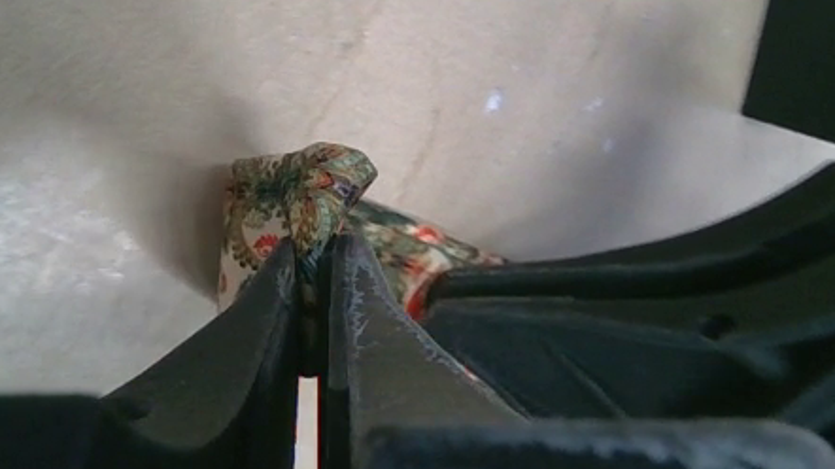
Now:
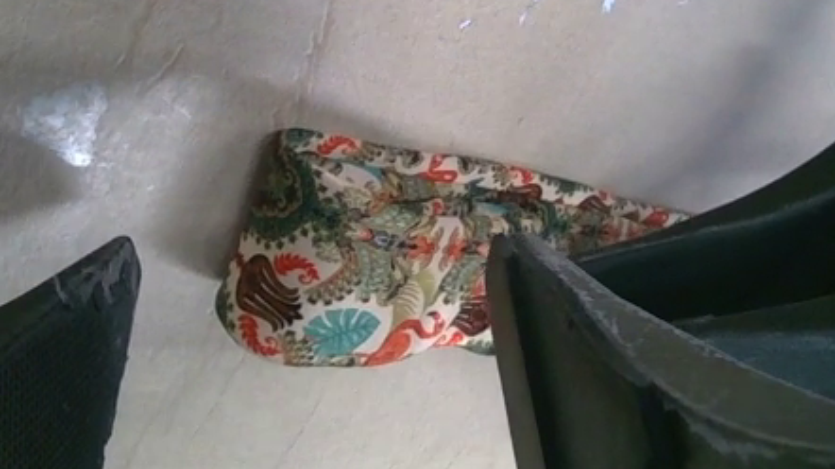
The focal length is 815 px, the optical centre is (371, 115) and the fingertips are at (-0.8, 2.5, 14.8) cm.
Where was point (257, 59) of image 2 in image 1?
[382, 159]
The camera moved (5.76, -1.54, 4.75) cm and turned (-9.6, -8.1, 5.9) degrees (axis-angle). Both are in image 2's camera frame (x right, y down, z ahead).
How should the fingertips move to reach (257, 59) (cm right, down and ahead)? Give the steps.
Match in image 1: (382, 159)
Lens distortion: small
Corrected for the turn = (382, 159) rotated by (9.6, 8.1, -5.9) degrees = (496, 14)
Shift in x = 496 - 257 = 239 px
Pixels from centre = 496 - 371 = 125 px
Depth = (focal length * move right - pixels from centre * move ahead) / shift = (815 * 5.76 - 125 * 4.75) / 239 = (4694.4 - 593.75) / 239 = 4100.65 / 239 = 17.2 cm
Right of the camera = (x - centre x) * depth / focal length = (257 - 371) * 17.2 / 815 = -2.4 cm
Down from the camera = (y - centre y) * depth / focal length = (59 - 115) * 17.2 / 815 = -1.2 cm
Offset = (right, down, depth) - fingertips = (-2.4, -1.2, 17.2) - (-0.8, 2.5, 14.8) = (-1.6, -3.7, 2.4) cm
Between the fingers? no
